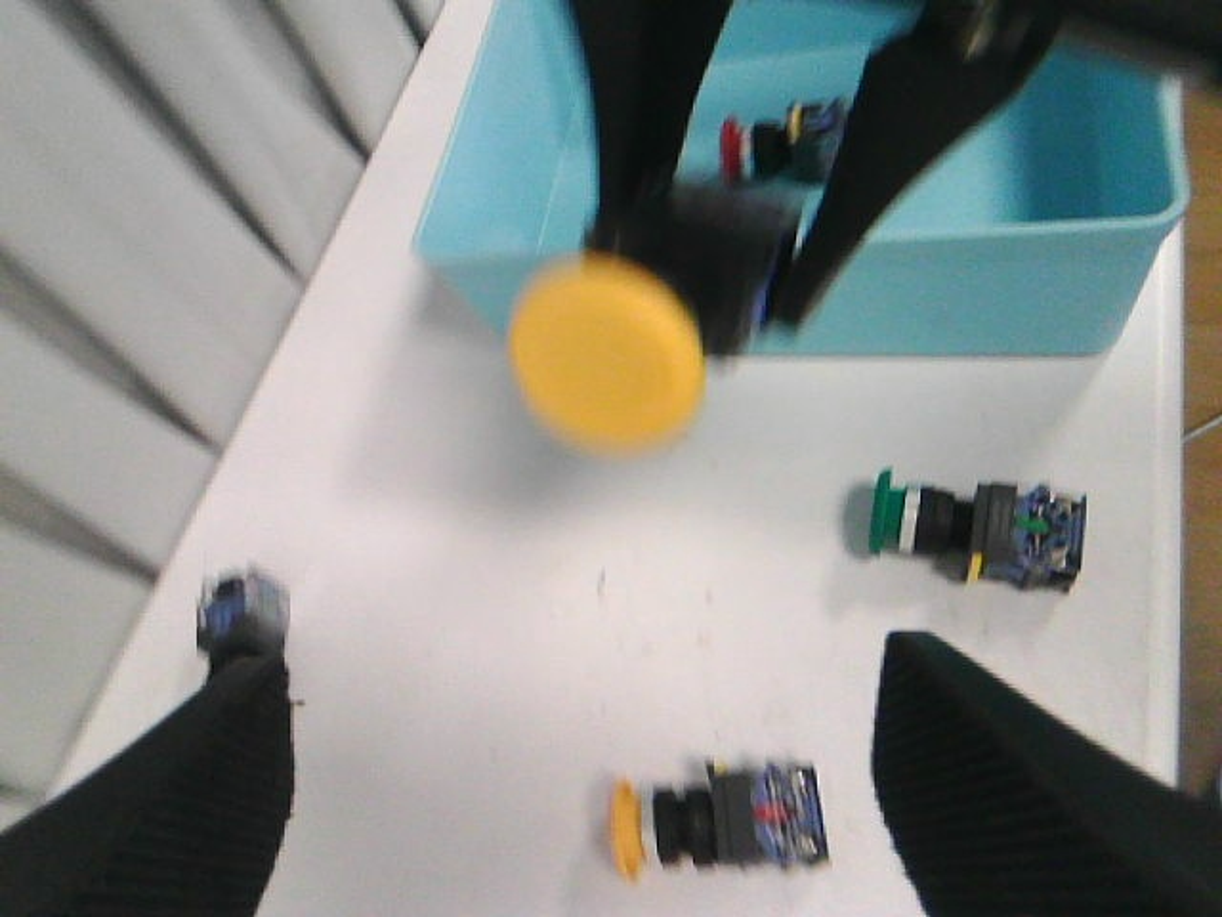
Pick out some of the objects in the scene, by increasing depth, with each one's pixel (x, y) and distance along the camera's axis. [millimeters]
black plastic part: [191, 816]; 79 mm
black plastic part: [991, 807]; 82 mm
black plastic part: [917, 94]; 175 mm
black plastic part: [724, 253]; 190 mm
black plastic part: [737, 843]; 331 mm
black plastic part: [701, 847]; 336 mm
light blue bin: [1041, 232]; 337 mm
black plastic part: [669, 831]; 338 mm
black plastic part: [993, 503]; 356 mm
black plastic part: [942, 526]; 362 mm
black plastic part: [251, 635]; 429 mm
black plastic part: [231, 587]; 439 mm
black plastic part: [810, 159]; 471 mm

